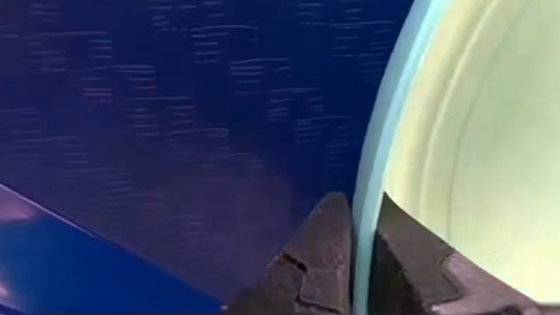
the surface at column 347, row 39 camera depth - 114 mm
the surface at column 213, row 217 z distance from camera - 129 mm
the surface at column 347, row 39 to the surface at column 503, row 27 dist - 42 mm
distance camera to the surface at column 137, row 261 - 128 mm
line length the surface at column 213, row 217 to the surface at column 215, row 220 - 1 mm
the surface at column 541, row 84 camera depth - 129 mm
